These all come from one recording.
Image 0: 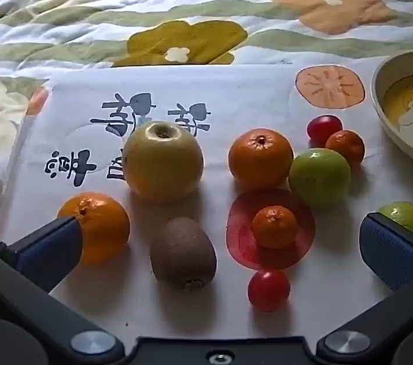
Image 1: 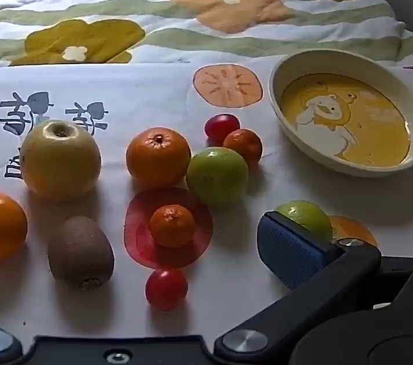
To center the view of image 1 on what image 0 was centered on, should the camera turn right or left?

left

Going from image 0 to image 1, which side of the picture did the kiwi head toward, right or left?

left

